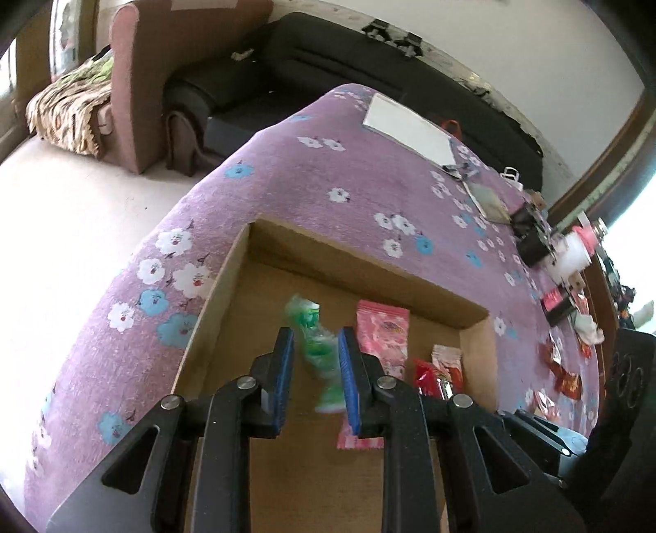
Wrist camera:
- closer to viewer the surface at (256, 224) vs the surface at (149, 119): the surface at (256, 224)
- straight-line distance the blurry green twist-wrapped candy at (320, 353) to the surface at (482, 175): 49.4 centimeters
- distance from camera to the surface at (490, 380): 14.7 centimeters
